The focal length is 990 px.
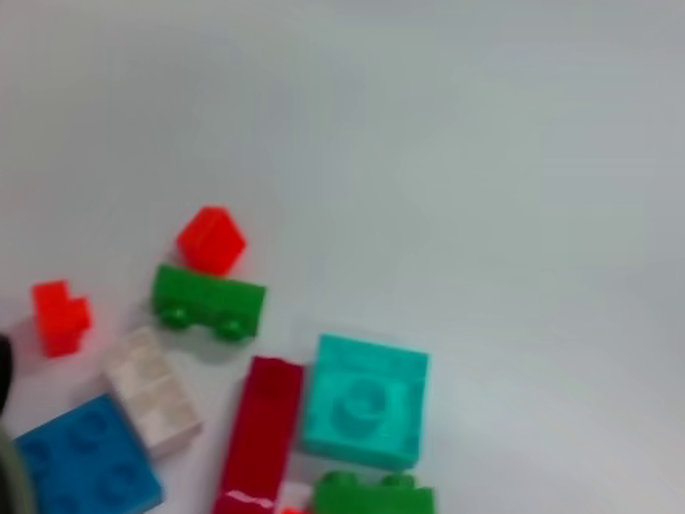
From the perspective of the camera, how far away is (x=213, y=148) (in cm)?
32.0

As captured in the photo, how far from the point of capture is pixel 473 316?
0.300 m

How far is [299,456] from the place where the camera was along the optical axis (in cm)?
26.9

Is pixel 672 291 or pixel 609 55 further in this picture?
pixel 609 55

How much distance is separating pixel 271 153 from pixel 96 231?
6.3 centimetres

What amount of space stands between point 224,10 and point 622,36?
149mm

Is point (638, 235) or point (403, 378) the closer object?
point (403, 378)

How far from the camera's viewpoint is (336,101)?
1.110 ft

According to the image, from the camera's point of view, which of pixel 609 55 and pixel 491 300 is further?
pixel 609 55

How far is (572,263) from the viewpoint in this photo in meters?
0.316

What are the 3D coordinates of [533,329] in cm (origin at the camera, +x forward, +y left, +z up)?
(30.1, -5.7, -2.2)

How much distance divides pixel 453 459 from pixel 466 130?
0.389 feet

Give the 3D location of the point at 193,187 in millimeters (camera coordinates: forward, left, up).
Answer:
(310, 47, 22)

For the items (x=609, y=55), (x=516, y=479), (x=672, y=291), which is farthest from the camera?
(x=609, y=55)

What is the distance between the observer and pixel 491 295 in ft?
1.000

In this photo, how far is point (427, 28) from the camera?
1.190ft

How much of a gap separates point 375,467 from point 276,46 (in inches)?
6.17

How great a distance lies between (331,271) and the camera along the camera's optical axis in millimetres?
302

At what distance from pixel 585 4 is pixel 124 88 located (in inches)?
7.04

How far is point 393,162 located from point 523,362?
79mm

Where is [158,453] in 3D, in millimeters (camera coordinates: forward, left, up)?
(256, 47, -51)

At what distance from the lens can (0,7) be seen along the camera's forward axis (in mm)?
339

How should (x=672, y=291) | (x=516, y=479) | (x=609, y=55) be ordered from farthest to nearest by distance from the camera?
(x=609, y=55) → (x=672, y=291) → (x=516, y=479)
